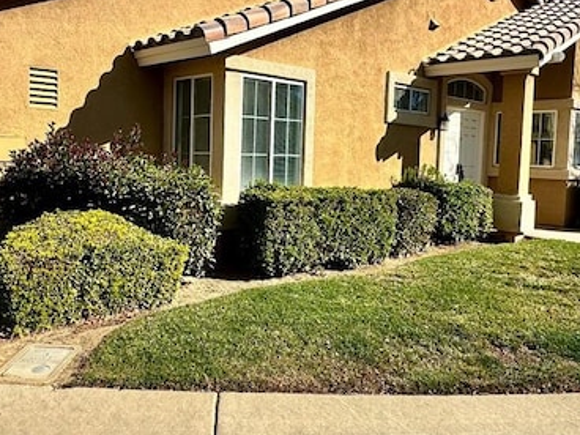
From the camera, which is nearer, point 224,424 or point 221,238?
point 224,424

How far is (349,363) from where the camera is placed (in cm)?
517

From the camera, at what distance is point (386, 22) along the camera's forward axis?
11122 millimetres

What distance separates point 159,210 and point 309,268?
241 centimetres

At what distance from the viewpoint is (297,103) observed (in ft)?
32.3

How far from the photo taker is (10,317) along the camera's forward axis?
548 centimetres

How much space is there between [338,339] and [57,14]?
647 cm

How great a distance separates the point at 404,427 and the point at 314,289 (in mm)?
3218

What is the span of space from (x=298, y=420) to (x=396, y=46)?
29.0 feet

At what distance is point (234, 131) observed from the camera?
8.84 m

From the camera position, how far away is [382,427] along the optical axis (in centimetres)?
418

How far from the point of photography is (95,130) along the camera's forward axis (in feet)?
30.0

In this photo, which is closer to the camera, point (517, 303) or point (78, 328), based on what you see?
point (78, 328)

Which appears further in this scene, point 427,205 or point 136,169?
point 427,205

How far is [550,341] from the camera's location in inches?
234

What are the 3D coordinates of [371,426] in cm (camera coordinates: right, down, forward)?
(56, 145, 419)

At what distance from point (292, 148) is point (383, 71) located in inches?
107

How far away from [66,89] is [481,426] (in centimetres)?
740

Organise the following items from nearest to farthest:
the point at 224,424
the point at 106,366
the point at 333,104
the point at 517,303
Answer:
1. the point at 224,424
2. the point at 106,366
3. the point at 517,303
4. the point at 333,104

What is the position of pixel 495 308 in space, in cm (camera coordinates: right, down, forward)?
(235, 103, 694)

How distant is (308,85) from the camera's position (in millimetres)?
9909

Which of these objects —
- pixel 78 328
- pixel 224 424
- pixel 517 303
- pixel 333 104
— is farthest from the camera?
pixel 333 104

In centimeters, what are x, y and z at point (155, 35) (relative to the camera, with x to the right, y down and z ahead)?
(-229, -309, 962)
